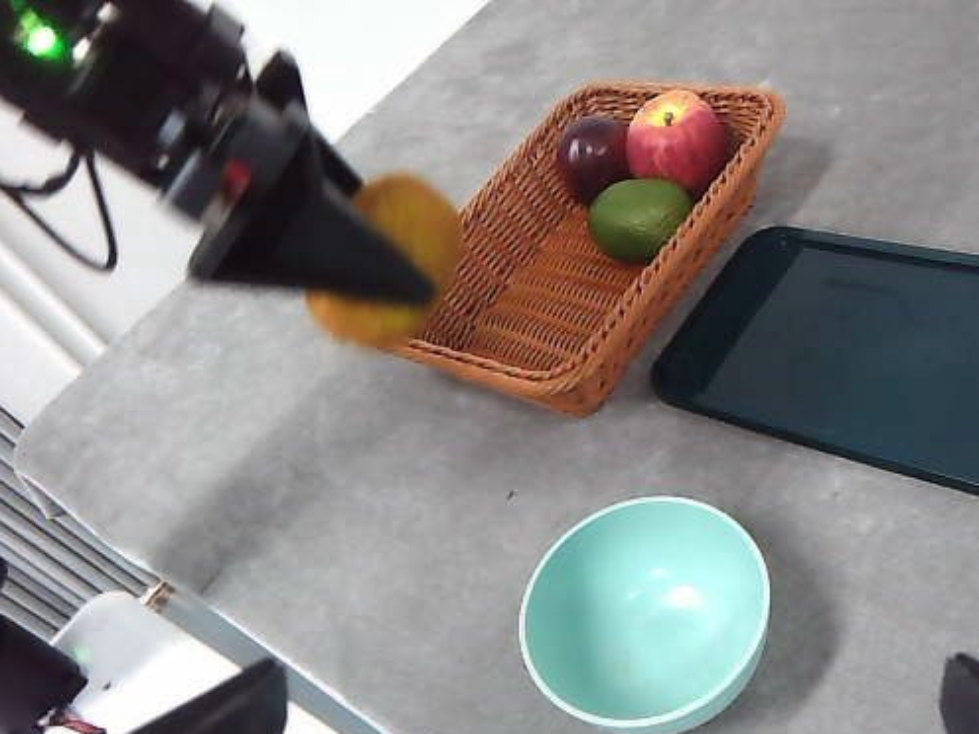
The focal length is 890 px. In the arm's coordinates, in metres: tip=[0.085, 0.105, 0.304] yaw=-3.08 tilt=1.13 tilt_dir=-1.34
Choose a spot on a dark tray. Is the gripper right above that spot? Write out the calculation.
Dark tray: at (918, 362)
Where the gripper would land: below the picture
Gap right in the picture ≈ 0.088 m
Gap up in the picture ≈ 0.328 m
Picture right, in the arm's axes = (cos(yaw), sin(yaw)) = (cos(-3.08), sin(-3.08)) = (-0.998, -0.062)
Picture up, in the arm's axes = (-sin(yaw), cos(yaw)) = (0.062, -0.998)
Move = gap right × picture right + gap up × picture up = 0.088 × (-0.998, -0.062) + 0.328 × (0.062, -0.998) = (-0.067, -0.333) m
Target = tip + move = (0.085, 0.105) + (-0.067, -0.333) = (0.018, -0.228) m
Distance to move = √((-0.067)² + (-0.333)²) = 0.340 m
Lined up (within 0.02 m)? 0.340 ≥ 0.02, so no
